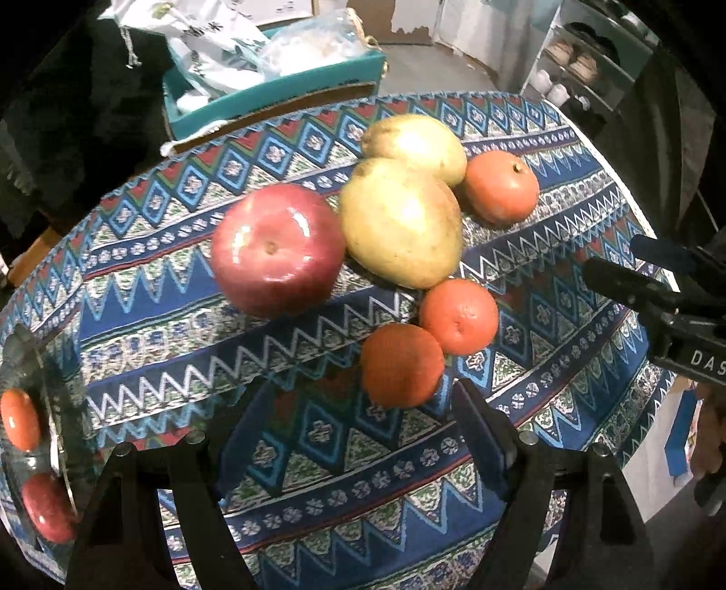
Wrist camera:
Now determine: the point at <483, 431> or the point at <142, 426>, which is farther from the camera? Answer: The point at <142, 426> lies farther out.
Now determine: the point at <399, 82> or the point at <223, 388>, which is farther from the camera? Answer: The point at <399, 82> lies farther out.
Now determine: the point at <184, 299> or the point at <370, 168>, which is farther from the camera? Answer: The point at <184, 299> lies farther out.
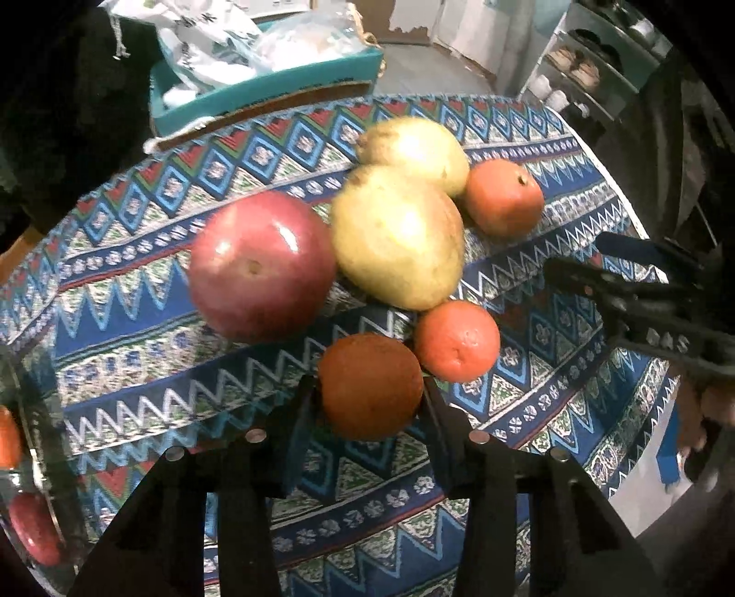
Now determine: the point at <223, 143> or the point at <497, 147>, which is farther from the camera? Answer: The point at <497, 147> lies farther out.
Now determine: the point at <491, 140> or the point at <300, 542>, which is farther from the camera? Answer: The point at <491, 140> lies farther out.
Now determine: the point at <390, 335> or the point at <427, 300>, which is farther from the camera? Answer: The point at <390, 335> lies farther out.
